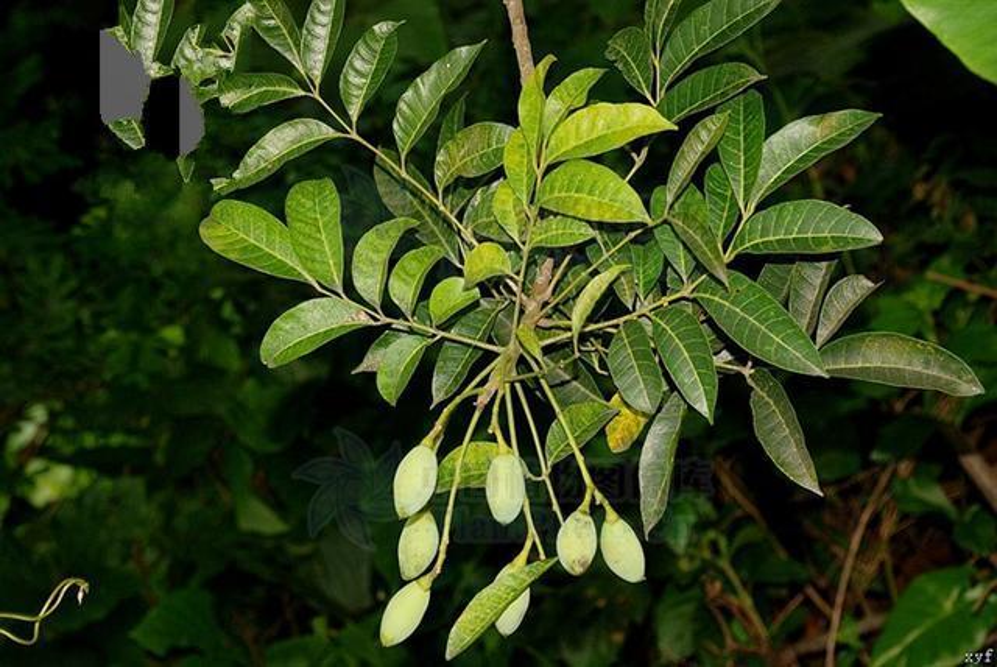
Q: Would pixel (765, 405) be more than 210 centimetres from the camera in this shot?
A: no
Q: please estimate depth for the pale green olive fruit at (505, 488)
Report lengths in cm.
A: about 83.6 centimetres
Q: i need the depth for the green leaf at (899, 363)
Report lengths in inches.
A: about 35.3 inches
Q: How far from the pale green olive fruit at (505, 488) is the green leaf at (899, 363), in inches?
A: about 7.2 inches
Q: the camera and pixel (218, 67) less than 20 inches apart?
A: no
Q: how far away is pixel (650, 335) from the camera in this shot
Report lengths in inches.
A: about 35.8 inches
